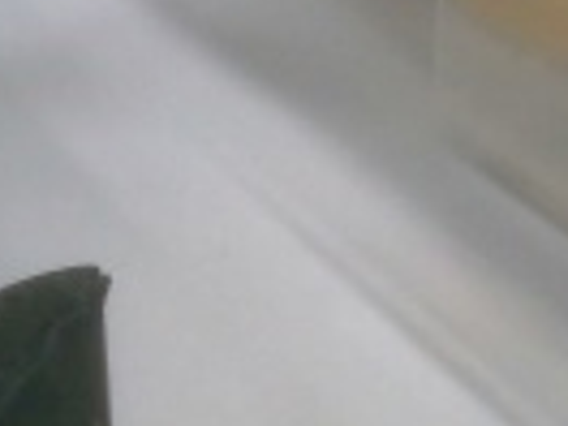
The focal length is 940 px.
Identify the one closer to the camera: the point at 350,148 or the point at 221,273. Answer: The point at 221,273.
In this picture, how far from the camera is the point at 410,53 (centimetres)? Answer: Approximately 32.8 centimetres.
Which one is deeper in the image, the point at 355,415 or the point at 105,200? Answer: The point at 105,200.
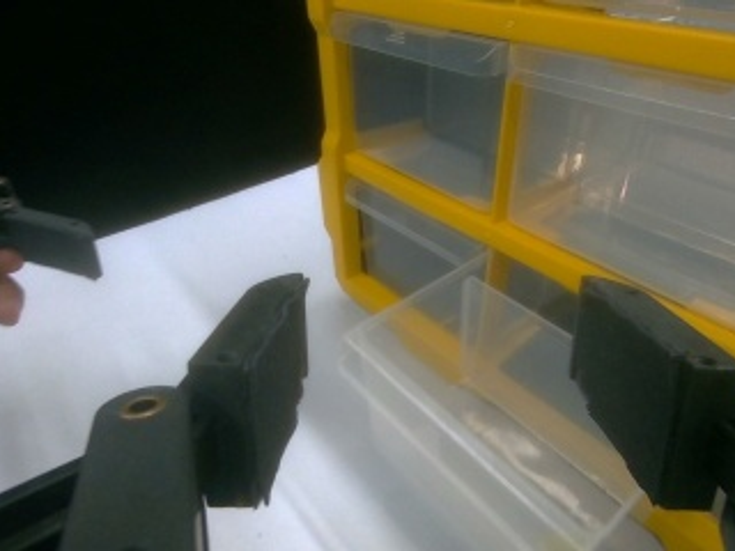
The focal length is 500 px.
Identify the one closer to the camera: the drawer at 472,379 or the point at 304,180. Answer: The drawer at 472,379.
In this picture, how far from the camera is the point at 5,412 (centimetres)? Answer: Approximately 31.6 centimetres.
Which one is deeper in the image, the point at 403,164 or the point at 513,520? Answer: The point at 403,164.
